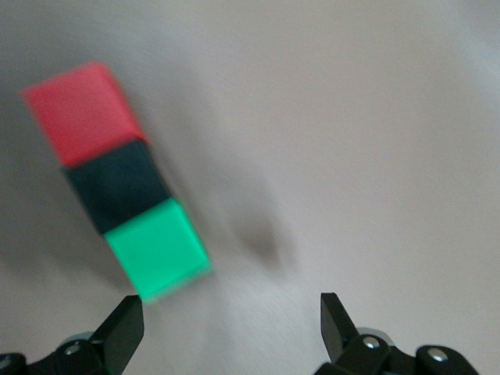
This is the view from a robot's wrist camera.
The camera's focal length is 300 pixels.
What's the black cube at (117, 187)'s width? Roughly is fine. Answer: 3 centimetres
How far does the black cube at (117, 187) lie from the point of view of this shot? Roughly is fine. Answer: 13 centimetres
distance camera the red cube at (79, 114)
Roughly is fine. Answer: 13 centimetres
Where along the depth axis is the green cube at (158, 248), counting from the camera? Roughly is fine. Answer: 13 centimetres
